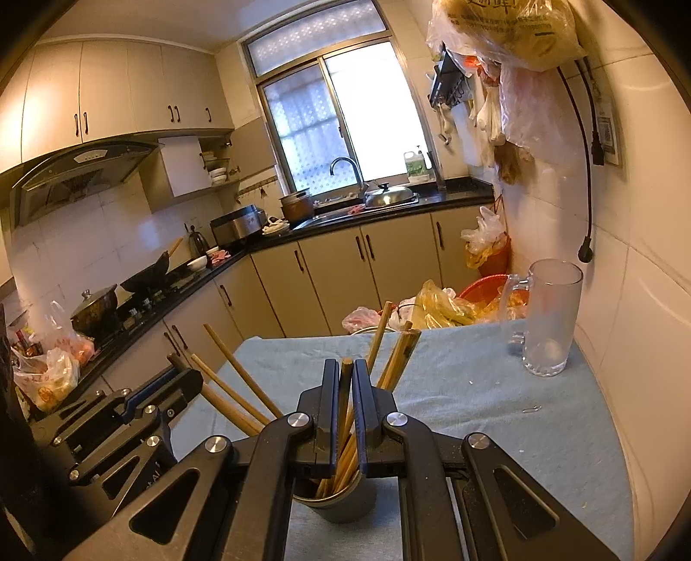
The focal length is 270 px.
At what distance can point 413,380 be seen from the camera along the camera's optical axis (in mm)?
367

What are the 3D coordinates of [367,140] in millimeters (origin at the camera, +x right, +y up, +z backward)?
(189, 1088, -1601)

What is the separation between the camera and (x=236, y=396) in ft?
0.65

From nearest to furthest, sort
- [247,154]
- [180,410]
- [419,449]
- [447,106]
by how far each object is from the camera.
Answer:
[419,449] < [180,410] < [447,106] < [247,154]

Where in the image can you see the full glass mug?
(546, 319)

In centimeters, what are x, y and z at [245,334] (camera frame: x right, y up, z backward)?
(-54.1, -20.7, -142.9)

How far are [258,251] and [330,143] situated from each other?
3.182 feet

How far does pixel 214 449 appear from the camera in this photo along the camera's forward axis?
61mm

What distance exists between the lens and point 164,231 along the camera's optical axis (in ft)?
4.75

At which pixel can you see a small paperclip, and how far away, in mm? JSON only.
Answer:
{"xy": [532, 409], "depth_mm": 245}

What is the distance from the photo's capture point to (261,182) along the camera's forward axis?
5.964 feet

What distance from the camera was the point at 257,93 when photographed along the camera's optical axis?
1.51 meters

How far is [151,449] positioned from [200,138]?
6.662 ft

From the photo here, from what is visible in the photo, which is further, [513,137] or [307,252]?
[307,252]

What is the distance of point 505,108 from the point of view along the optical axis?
0.32 metres

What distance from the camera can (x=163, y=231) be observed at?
1.44 m

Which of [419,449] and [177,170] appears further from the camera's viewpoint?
[177,170]

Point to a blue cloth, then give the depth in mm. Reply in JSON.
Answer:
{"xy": [496, 388], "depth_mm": 299}

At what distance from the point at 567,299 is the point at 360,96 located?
1.86 metres

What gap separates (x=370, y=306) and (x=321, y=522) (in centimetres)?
132.7
